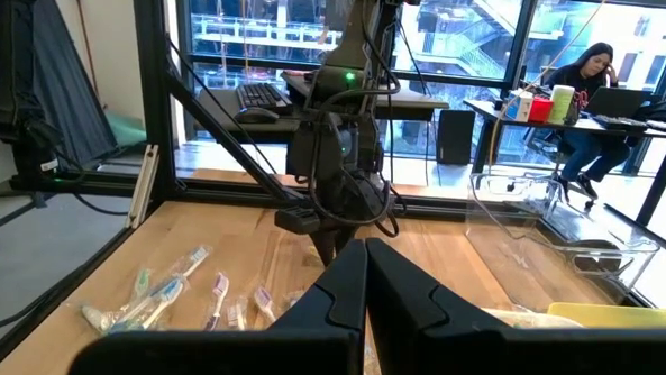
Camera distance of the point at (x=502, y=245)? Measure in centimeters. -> around 63.0 cm
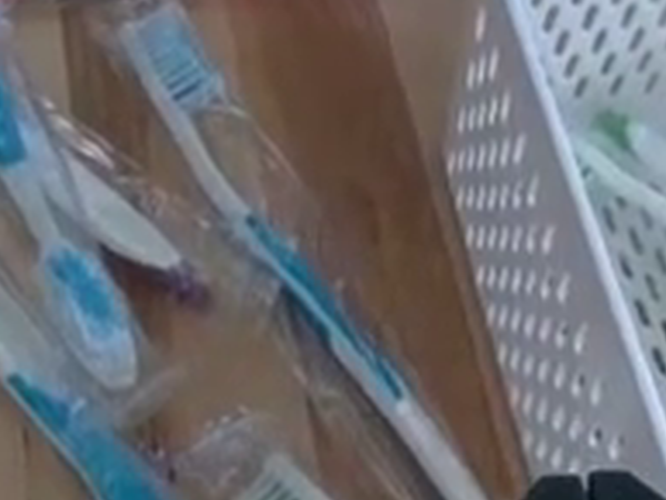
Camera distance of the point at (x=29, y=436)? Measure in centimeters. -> around 24.9 cm
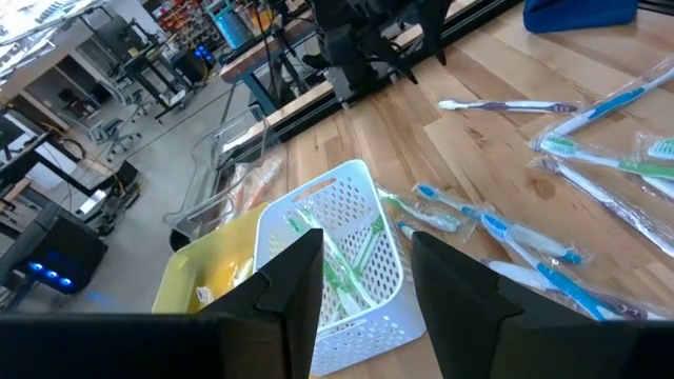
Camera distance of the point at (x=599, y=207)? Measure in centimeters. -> around 30.0 cm
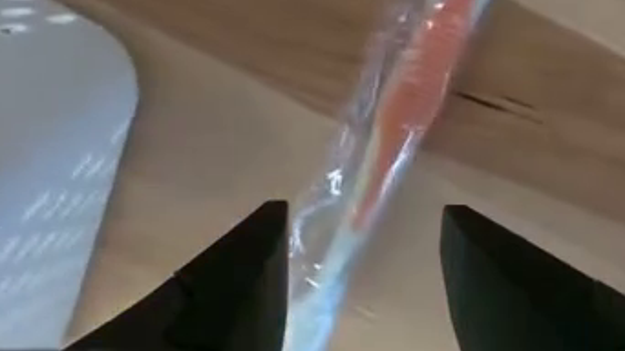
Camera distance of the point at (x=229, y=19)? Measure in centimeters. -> around 13.9 cm
